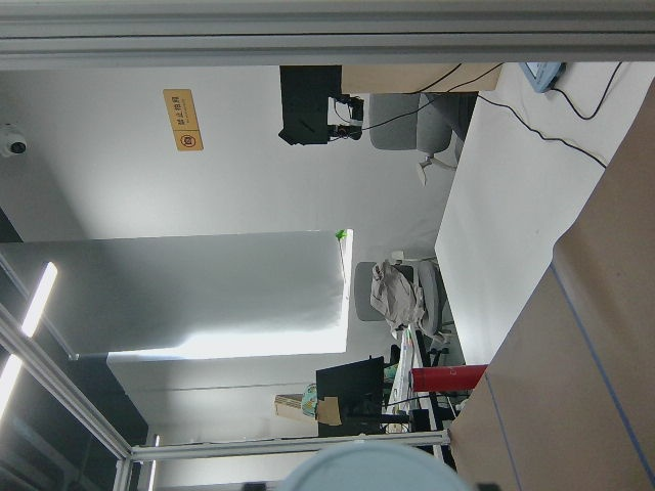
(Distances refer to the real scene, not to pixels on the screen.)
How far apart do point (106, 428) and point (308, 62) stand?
3.563 ft

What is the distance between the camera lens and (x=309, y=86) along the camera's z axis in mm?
1170

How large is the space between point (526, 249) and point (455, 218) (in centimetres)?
48.7

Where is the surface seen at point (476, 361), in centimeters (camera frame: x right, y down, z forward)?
(44.0, 35.1, 141.1)

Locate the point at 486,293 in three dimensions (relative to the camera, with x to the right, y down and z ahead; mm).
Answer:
(439, 137, 1317)

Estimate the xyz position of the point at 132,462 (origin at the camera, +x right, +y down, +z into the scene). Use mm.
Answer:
(-548, 612, 1319)

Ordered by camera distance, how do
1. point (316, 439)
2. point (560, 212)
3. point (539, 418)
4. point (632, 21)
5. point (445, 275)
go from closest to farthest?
point (632, 21) < point (539, 418) < point (560, 212) < point (316, 439) < point (445, 275)

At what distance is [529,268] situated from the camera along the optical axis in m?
1.068

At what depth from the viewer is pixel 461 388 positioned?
1280 mm

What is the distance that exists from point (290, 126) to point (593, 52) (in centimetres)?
88.0

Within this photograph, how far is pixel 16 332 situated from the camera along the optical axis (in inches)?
32.66

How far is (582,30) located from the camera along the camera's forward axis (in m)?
0.447

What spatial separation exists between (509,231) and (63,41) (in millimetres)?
1015

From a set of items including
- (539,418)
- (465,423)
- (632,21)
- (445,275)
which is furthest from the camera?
(445,275)

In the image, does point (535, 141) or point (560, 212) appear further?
point (535, 141)

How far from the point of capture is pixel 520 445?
0.913 m

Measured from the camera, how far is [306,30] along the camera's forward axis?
16.94 inches

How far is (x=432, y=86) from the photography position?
1196 millimetres

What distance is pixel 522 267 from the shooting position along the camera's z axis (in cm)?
110.2

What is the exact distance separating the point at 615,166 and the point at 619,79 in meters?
0.232

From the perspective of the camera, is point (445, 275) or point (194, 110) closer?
point (445, 275)

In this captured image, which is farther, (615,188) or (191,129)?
(191,129)

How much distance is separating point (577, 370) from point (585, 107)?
0.458 meters
